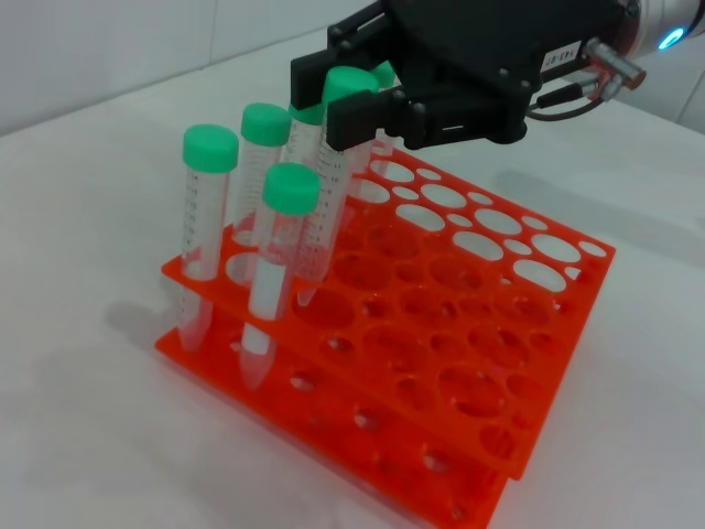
Point <214, 108> sits twenty inches from the camera.
From the viewpoint of this photo, the rack at <463, 330> is eleven inches away.
From the viewpoint of this photo, point <683, 325> is seventeen inches away.
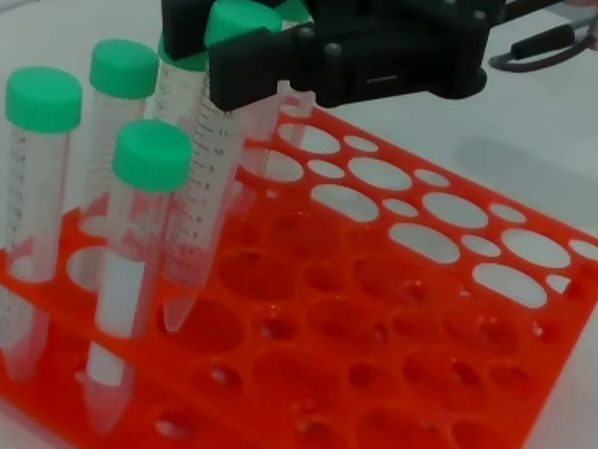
Point <65, 61> sits nineteen inches from the camera.
From the viewpoint of this photo, point <470, 406> is eleven inches away.
From the viewpoint of this photo, point <116, 217> is nine inches away.
